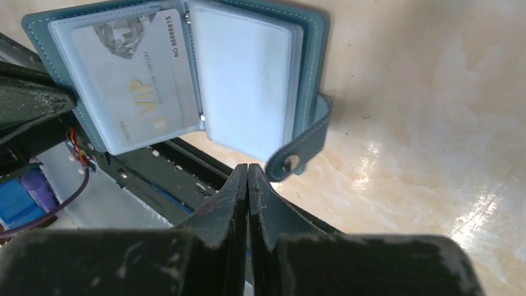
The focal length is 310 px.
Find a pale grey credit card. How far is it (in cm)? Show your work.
Location: (133, 51)
Endpoints: (96, 88), (189, 69)
Size in pixels = sqrt((189 - 96)^2 + (88 - 69)^2) = 95 px
Physical size: about 5.3 cm
Distance from the camera = focal length * physical size / size in pixels = 310 * 5.3 / 95 = 17.3 cm
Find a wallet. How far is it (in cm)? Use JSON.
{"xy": [184, 62], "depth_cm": 18.5}
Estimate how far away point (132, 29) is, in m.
0.162
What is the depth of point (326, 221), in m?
0.212
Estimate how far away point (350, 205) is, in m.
0.190
